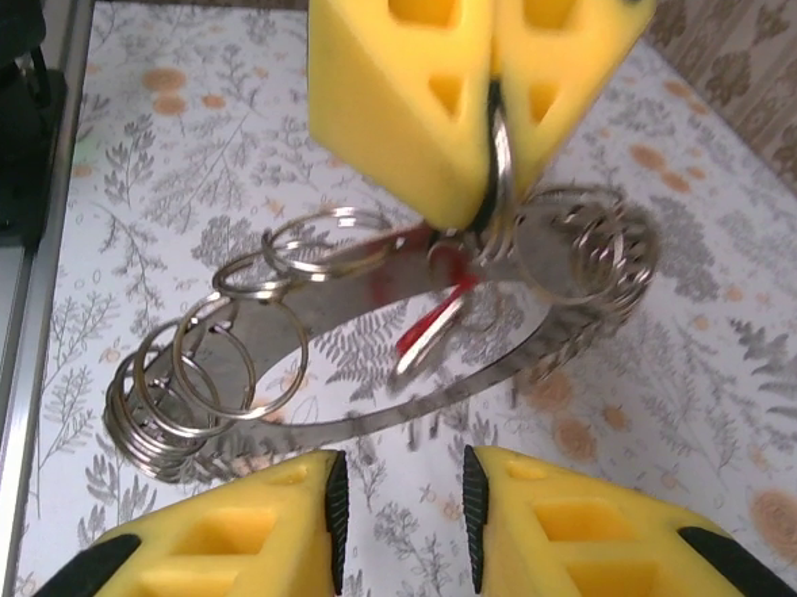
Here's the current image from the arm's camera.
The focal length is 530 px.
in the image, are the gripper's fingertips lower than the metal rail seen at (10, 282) yes
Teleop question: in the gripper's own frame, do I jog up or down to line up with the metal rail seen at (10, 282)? down
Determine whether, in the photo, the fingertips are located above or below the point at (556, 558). above
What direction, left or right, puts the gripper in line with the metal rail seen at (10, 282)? left
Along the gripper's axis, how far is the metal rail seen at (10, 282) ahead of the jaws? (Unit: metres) 0.239
